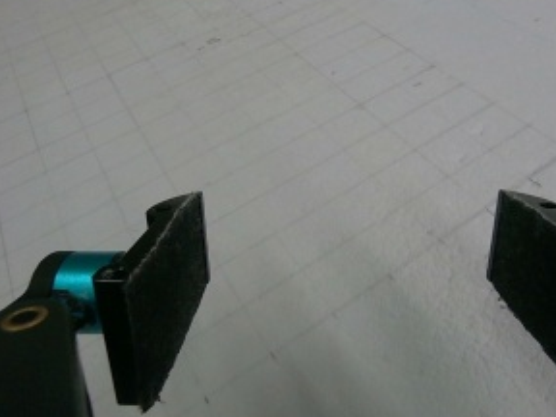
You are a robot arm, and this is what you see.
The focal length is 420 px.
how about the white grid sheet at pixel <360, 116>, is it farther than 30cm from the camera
Nope.
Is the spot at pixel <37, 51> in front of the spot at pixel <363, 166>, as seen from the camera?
Nope.
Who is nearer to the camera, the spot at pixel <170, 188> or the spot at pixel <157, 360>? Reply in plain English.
From the camera's viewpoint, the closer of the spot at pixel <170, 188> and the spot at pixel <157, 360> is the spot at pixel <157, 360>.
